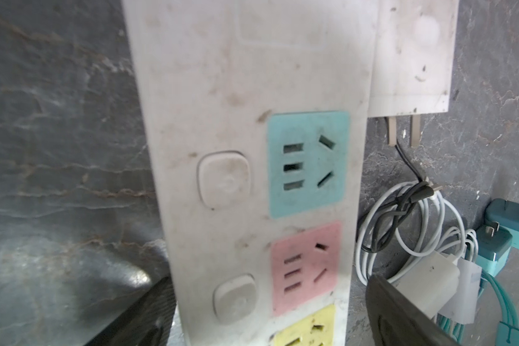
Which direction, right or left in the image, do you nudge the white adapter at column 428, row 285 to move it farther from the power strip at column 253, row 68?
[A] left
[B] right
[B]
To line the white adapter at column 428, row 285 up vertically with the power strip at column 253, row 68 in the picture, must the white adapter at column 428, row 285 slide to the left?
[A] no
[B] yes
[B]
